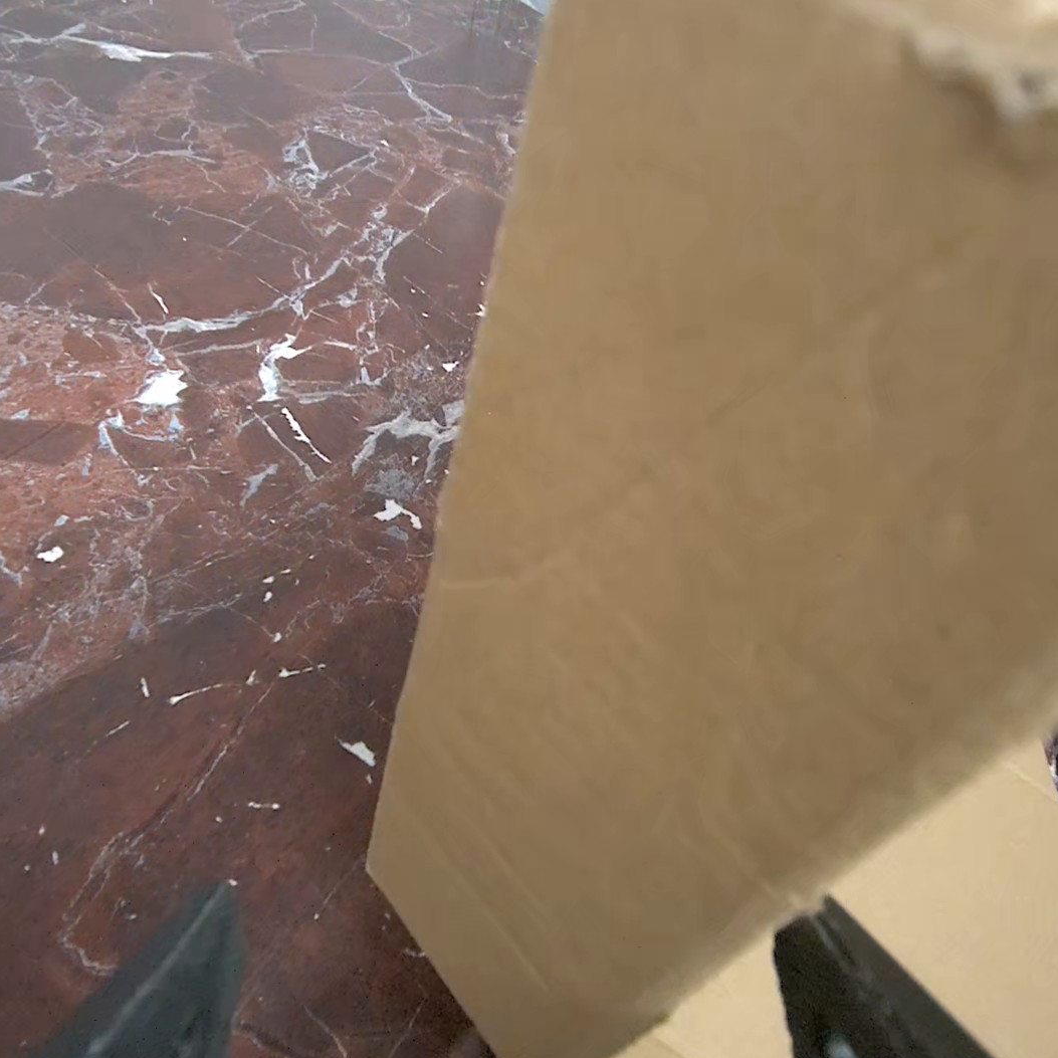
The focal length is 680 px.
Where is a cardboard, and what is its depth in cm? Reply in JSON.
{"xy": [959, 348], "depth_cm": 4.9}
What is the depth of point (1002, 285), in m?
0.046
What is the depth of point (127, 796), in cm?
17.5
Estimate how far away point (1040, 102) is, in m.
0.042
